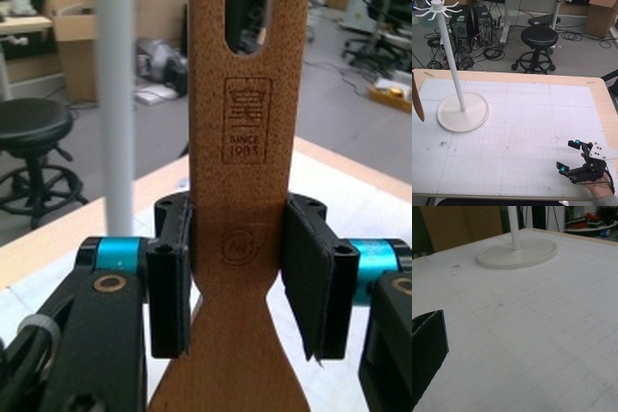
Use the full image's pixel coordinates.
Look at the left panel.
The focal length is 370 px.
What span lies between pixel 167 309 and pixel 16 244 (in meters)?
0.521

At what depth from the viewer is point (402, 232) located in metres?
0.625

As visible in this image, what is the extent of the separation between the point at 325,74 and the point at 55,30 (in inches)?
96.73

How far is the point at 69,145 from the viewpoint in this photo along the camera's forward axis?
6.509ft

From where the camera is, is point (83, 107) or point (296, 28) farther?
point (83, 107)

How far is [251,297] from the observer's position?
10.5 centimetres

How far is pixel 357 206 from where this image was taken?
0.671 metres

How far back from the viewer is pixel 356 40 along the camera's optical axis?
179.71 inches

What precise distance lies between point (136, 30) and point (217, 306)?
10.870ft

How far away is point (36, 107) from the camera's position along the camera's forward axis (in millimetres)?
1284

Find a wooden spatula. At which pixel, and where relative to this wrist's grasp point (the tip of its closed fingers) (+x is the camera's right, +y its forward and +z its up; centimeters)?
[239, 172], offset (0.0, -1.8, 1.6)

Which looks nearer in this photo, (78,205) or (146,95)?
(78,205)

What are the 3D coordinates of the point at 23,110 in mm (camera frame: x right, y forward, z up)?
(-625, 1258, 325)

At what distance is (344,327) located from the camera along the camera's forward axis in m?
0.077

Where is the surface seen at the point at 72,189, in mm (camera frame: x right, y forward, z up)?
(-537, 1492, 65)

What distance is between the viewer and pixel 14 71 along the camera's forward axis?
251.1 centimetres

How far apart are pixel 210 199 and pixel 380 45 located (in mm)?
4874

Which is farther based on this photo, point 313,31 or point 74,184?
point 313,31
